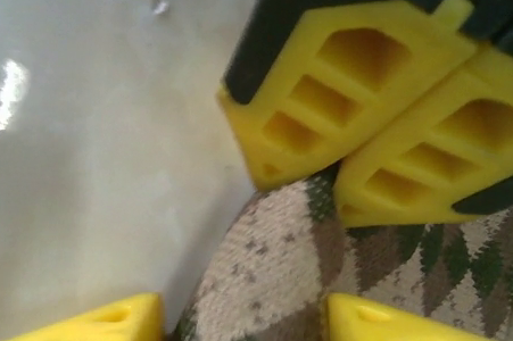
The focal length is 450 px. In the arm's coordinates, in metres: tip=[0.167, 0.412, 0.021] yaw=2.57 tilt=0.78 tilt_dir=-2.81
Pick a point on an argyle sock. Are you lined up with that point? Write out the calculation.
Argyle sock: at (308, 290)
Where the gripper would land if lowered vertically: (243, 315)
Offset right in the picture: about 0.010 m
Offset up in the picture: about 0.006 m
Picture right, in the arm's axes = (cos(yaw), sin(yaw)) = (cos(2.57), sin(2.57)) = (-0.841, 0.541)
Picture up, in the arm's axes = (-sin(yaw), cos(yaw)) = (-0.541, -0.841)
Move = offset right * picture right + offset up * picture up = 0.010 * (-0.841, 0.541) + 0.006 * (-0.541, -0.841) = (-0.012, 0.000) m
Target = tip + move = (0.167, 0.412) + (-0.012, 0.000) = (0.155, 0.412) m
Length of the move = sqrt((-0.012)^2 + 0.000^2) = 0.012 m
Lined up (within 0.02 m)? 0.012 < 0.02, so yes
